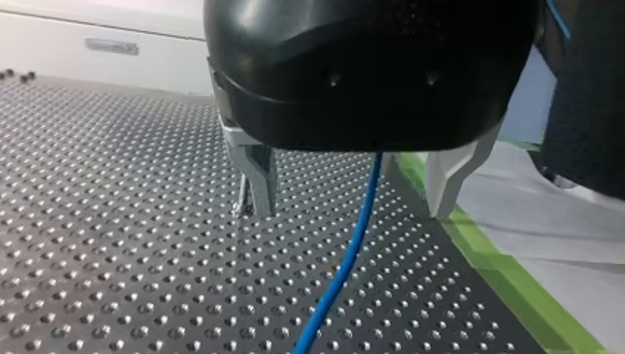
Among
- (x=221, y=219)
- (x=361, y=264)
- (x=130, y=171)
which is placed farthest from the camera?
(x=130, y=171)

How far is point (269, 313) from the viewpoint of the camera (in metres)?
0.283

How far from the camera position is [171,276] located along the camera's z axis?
0.301 m

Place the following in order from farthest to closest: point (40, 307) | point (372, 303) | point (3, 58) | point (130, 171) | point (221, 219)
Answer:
point (3, 58), point (130, 171), point (221, 219), point (372, 303), point (40, 307)

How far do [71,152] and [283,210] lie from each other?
0.226 metres

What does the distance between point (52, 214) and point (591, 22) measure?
0.793 m

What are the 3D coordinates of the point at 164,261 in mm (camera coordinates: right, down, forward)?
(-107, 49, 313)

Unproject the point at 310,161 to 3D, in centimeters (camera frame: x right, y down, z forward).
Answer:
(-0.9, -3.6, 55.0)

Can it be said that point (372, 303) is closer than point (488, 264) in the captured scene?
Yes

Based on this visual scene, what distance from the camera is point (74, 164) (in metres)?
0.430

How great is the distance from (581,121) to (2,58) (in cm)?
124.7

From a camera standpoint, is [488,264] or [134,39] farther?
[134,39]

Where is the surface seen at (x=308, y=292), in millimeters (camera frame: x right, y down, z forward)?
(-6, 71, 312)

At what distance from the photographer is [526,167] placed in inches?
29.73

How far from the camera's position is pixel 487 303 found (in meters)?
0.335

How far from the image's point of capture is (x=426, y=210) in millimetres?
475

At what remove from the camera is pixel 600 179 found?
0.689 meters

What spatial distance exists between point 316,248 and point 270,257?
4.4 centimetres

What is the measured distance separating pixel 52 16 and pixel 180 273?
3.402ft

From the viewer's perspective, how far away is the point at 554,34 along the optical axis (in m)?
1.097

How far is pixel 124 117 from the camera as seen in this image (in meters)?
0.581

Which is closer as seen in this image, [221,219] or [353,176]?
[221,219]

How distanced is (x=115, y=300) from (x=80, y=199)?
13.8cm
